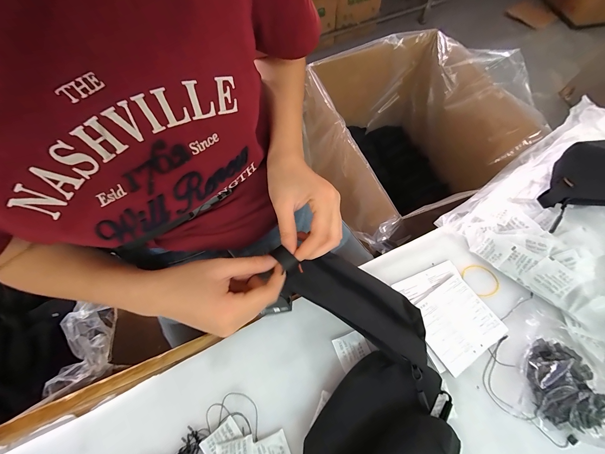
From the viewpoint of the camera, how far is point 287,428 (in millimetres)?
306

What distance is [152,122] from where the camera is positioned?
200 mm

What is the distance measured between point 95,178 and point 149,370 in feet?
0.886

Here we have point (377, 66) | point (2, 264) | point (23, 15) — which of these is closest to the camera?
point (23, 15)

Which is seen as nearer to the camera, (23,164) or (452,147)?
(23,164)

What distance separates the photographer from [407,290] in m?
0.373

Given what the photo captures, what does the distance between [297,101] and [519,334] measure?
1.393 ft

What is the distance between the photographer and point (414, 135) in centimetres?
111.0

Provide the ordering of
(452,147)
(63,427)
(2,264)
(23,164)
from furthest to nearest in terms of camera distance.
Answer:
(452,147)
(63,427)
(2,264)
(23,164)

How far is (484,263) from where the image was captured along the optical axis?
38.0 centimetres

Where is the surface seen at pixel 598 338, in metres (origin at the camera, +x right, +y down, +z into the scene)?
(0.376, 0.141, 0.329)

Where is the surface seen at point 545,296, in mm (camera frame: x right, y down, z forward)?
(324, 93, 344)

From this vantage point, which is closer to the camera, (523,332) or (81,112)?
(81,112)

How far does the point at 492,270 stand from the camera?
0.376 metres

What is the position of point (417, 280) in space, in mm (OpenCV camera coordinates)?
(169, 78, 379)

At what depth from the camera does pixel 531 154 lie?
17.60 inches

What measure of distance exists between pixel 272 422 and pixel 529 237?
0.408 metres

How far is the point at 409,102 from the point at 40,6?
1.201 metres

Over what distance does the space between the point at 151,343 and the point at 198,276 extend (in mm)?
588

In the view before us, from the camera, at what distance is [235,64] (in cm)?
20.9

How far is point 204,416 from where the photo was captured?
1.032ft

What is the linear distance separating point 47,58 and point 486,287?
503 mm

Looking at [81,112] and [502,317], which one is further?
[502,317]
